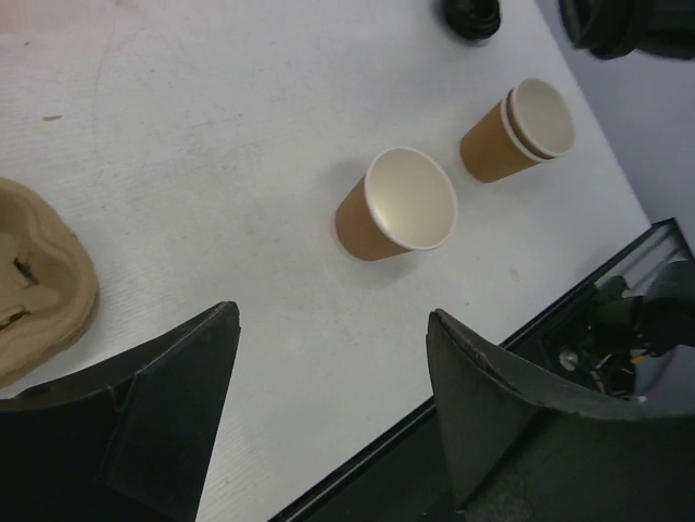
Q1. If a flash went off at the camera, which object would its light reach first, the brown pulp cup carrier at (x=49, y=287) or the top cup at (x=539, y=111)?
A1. the brown pulp cup carrier

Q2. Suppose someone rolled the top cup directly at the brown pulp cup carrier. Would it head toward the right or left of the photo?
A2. left

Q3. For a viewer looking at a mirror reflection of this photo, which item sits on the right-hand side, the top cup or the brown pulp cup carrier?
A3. the brown pulp cup carrier

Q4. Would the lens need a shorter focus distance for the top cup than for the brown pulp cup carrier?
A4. no

